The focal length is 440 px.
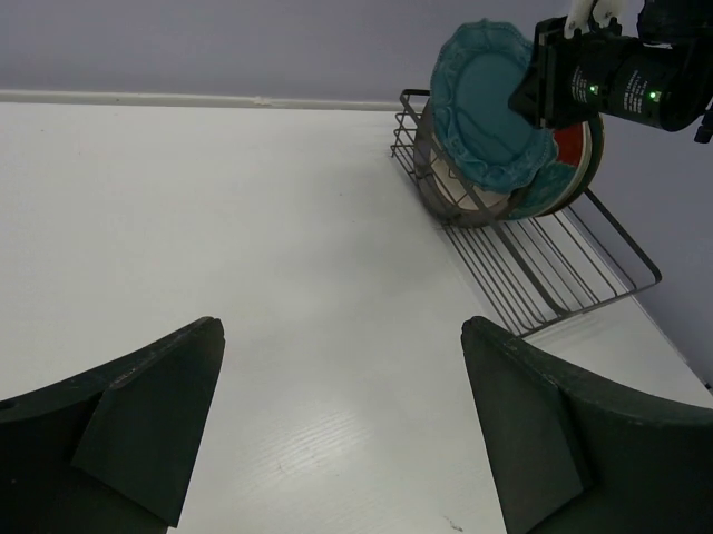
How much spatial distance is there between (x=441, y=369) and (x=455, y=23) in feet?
1.99

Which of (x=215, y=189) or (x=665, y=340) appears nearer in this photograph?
(x=215, y=189)

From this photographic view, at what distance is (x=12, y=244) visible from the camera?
0.41 metres

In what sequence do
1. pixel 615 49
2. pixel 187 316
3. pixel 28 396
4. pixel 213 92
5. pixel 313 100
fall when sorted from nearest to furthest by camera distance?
1. pixel 28 396
2. pixel 615 49
3. pixel 187 316
4. pixel 213 92
5. pixel 313 100

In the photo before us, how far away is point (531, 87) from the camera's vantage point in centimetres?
44.6

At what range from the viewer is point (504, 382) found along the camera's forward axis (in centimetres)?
11.1

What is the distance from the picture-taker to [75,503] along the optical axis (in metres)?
0.07

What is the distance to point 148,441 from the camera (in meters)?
0.10

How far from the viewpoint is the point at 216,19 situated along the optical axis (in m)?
0.58

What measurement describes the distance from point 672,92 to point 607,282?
47.9 centimetres

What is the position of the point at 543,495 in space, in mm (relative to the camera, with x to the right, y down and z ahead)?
(37, 45, 88)

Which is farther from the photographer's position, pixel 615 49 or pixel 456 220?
pixel 456 220

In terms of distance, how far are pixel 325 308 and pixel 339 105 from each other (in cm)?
43.2

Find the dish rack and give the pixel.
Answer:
(535,268)

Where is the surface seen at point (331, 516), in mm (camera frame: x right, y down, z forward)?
(-25, 213, 378)

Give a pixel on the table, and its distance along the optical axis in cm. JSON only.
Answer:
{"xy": [168, 200], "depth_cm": 50.9}

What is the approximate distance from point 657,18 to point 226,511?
496 mm

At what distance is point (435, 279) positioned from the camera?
59.3 centimetres

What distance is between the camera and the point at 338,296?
1.700ft
